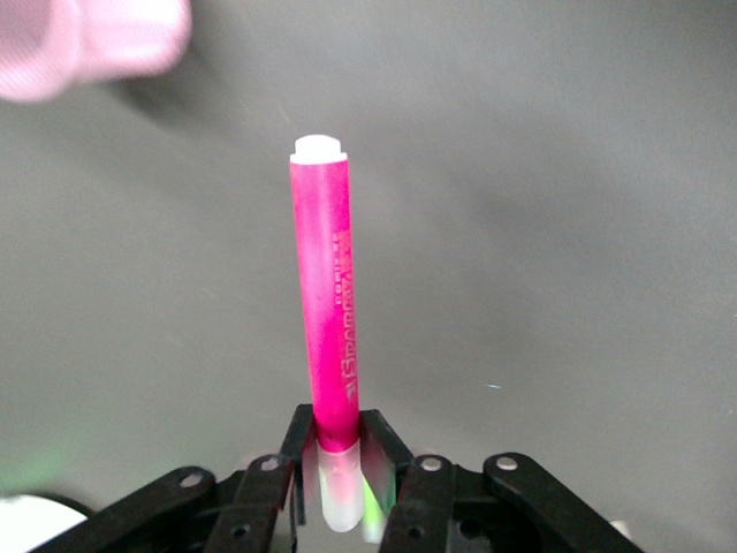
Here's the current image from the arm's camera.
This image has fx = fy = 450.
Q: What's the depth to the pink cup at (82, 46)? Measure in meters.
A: 0.245 meters.
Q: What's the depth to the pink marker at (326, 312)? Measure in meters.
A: 0.122 meters.
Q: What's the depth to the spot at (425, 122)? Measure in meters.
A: 0.271 meters.
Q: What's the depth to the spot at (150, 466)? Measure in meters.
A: 0.497 meters.
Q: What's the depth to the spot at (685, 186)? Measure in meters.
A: 0.263 meters.
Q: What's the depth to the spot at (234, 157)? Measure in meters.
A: 0.302 meters.
